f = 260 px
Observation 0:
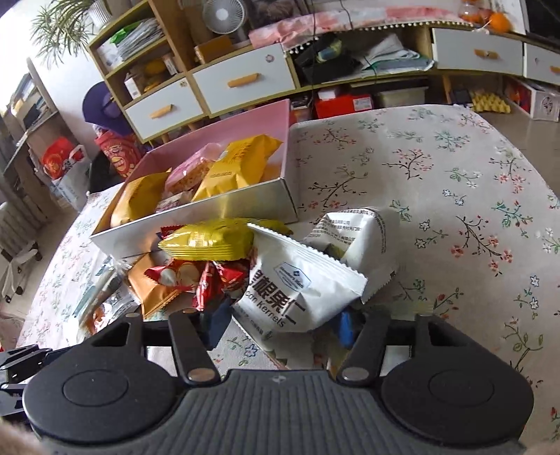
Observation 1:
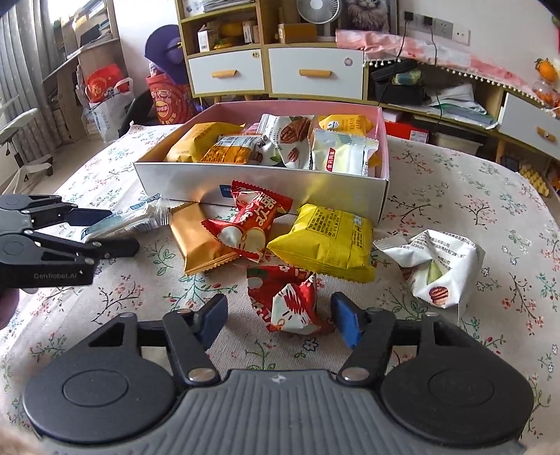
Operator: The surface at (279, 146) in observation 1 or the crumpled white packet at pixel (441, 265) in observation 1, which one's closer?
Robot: The crumpled white packet at pixel (441, 265) in observation 1.
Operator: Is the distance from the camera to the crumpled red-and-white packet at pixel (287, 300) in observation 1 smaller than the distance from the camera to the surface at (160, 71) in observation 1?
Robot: Yes.
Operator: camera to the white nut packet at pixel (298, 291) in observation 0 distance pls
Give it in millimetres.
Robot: Around 115 mm.
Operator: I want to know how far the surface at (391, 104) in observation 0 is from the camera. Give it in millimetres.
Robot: Around 877 mm.
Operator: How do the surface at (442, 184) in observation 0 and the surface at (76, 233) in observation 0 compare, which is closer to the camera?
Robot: The surface at (442, 184) in observation 0.
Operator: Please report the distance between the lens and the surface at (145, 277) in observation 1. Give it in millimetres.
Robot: Around 195 mm.
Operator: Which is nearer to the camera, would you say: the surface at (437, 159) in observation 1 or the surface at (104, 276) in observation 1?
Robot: The surface at (104, 276) in observation 1.
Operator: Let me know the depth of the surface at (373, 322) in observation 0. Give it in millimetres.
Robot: Around 83 mm.
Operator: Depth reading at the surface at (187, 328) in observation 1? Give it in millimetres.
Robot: Around 81 mm.
